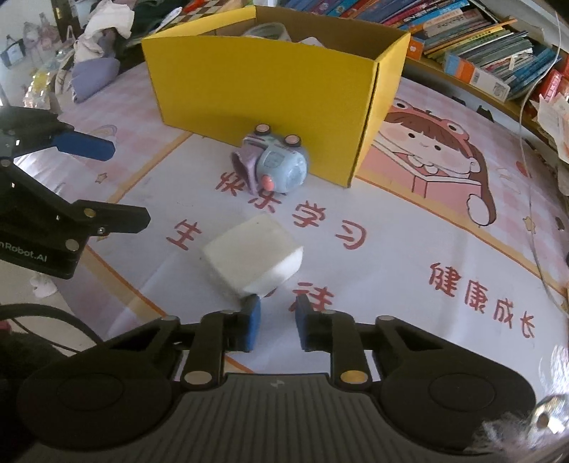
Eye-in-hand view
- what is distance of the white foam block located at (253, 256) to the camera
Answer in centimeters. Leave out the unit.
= 15.8
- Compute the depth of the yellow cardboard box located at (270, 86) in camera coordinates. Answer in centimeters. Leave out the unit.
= 18.2
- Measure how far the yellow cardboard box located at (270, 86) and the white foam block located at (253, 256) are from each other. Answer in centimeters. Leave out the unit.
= 13.1
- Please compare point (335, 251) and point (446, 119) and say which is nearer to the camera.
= point (335, 251)
